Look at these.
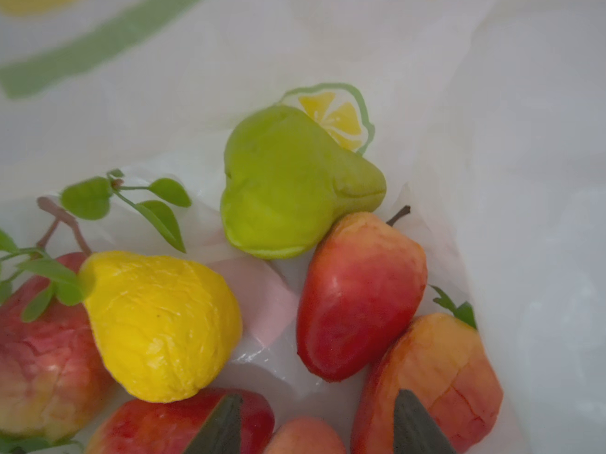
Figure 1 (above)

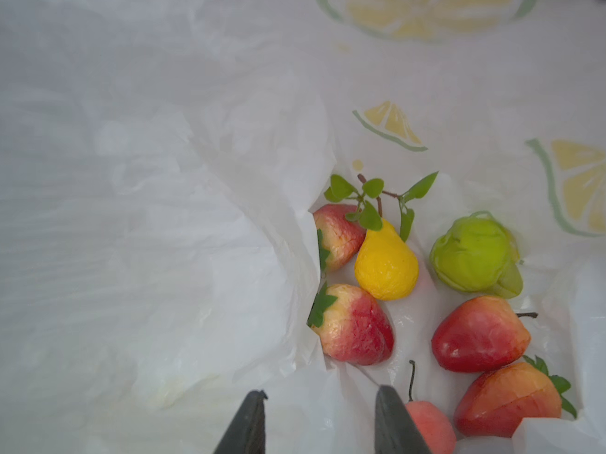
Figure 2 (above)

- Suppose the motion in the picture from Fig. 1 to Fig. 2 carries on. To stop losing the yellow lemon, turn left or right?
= right
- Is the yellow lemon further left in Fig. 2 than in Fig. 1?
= no
